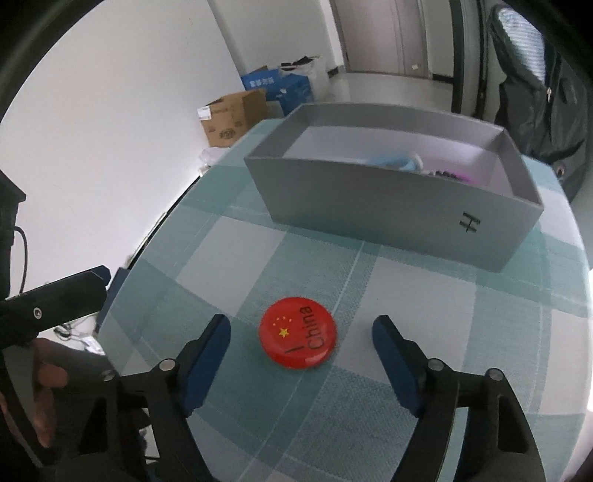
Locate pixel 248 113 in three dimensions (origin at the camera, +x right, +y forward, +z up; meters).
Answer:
(-0.212, 0.752, 0.563)

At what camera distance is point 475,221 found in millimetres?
95

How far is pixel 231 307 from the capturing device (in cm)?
14.8

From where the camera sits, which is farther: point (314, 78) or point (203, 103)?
point (314, 78)

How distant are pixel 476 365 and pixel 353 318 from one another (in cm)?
8.1

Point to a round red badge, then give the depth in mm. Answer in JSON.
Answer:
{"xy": [298, 337], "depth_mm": 117}

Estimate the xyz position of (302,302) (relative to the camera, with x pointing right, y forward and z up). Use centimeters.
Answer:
(0.0, 13.0, -2.6)

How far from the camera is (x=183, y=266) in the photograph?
181mm

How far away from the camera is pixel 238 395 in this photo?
4.46 inches

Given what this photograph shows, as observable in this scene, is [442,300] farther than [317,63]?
No

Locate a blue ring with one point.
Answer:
(394,161)

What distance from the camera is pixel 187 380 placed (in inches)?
2.43

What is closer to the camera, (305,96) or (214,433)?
(214,433)

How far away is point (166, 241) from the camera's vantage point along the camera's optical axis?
0.672 ft

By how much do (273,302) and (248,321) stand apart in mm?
20

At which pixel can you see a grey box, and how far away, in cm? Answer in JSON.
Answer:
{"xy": [400, 208], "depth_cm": 11.5}

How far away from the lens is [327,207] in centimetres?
14.2

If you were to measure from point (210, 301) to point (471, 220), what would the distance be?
0.174 meters

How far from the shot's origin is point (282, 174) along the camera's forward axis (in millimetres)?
132

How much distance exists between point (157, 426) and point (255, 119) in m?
0.987
